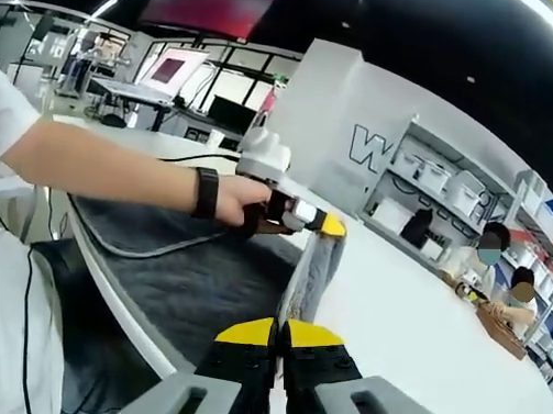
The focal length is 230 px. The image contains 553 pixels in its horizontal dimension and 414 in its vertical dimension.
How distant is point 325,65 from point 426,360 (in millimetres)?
3292

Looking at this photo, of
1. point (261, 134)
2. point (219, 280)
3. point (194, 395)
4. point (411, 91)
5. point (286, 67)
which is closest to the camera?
point (194, 395)

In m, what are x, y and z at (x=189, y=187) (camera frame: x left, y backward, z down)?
(0.098, -0.249, -0.023)

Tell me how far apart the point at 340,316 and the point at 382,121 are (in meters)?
2.935

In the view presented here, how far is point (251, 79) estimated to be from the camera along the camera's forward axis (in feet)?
12.872

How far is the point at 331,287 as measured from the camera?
37.1 cm

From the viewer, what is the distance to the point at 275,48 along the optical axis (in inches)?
144.55

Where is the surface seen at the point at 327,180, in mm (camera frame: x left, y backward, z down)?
(-654, -2946, -342)

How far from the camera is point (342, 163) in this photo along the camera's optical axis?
288.3cm

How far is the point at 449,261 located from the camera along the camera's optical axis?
1.226 meters

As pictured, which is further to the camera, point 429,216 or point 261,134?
point 429,216

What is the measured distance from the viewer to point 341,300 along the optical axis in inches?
13.56

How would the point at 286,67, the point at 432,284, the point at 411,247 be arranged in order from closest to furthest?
1. the point at 432,284
2. the point at 411,247
3. the point at 286,67

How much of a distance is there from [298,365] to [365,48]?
11.309ft

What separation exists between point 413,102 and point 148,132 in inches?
118.33

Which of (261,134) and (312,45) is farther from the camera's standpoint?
(312,45)

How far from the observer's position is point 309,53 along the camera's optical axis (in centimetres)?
274.8

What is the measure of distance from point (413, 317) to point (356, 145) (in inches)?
106.38

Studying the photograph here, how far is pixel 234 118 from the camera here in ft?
11.373

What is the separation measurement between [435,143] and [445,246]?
45.90 inches

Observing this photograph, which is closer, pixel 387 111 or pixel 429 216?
pixel 429 216

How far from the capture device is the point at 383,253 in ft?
2.730

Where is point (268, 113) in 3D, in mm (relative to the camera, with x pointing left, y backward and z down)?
(103, -2985, -1274)
